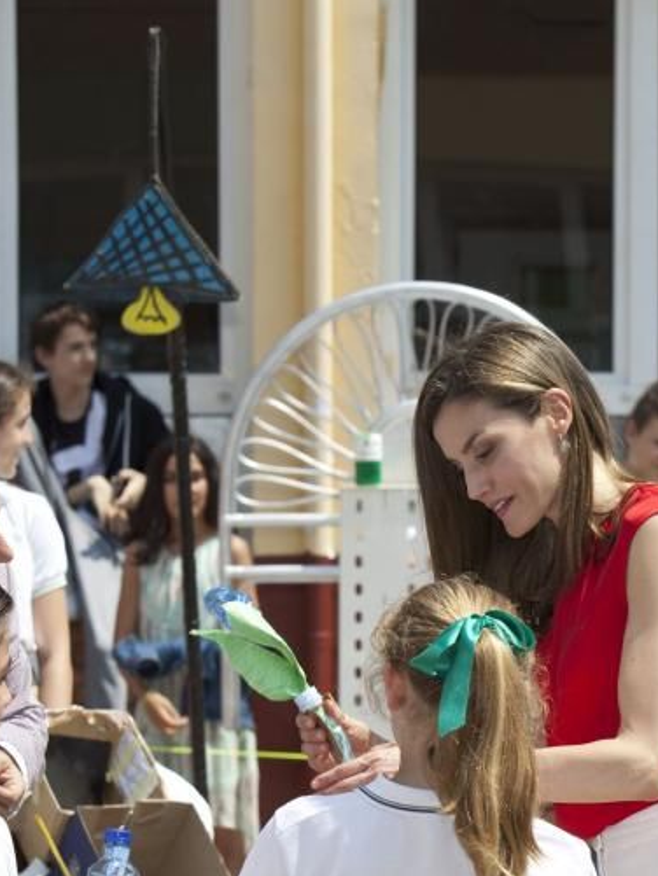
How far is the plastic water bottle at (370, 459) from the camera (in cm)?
1104.2
